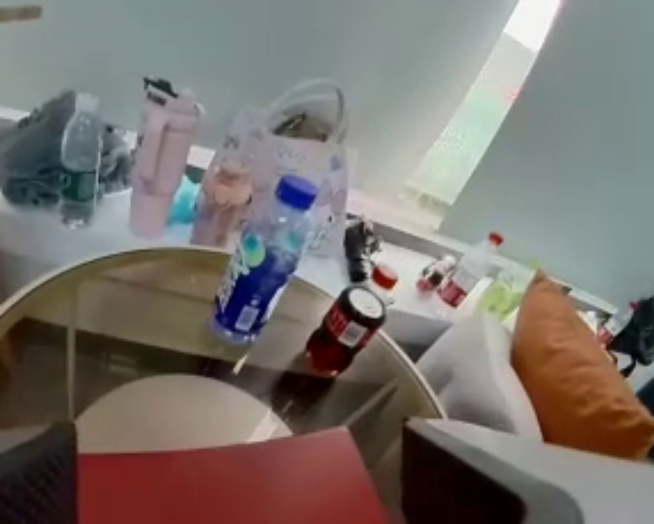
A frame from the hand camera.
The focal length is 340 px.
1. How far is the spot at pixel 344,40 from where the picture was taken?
Approximately 643 mm
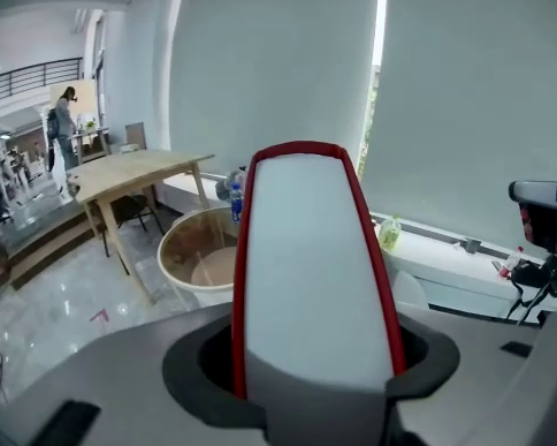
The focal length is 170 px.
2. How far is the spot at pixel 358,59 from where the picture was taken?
Approximately 608 mm
